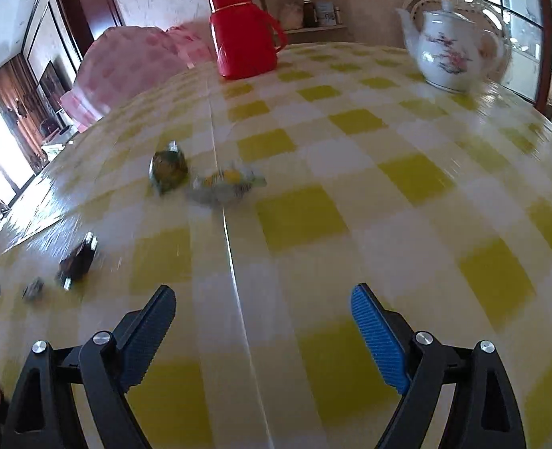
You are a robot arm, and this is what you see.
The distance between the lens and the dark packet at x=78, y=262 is 163 millimeters.
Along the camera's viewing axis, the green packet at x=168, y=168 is 216 millimeters out.
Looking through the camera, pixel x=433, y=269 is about 128 millimeters away.
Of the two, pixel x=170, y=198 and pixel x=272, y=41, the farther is pixel x=272, y=41.
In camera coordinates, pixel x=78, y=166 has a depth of 356 millimeters.
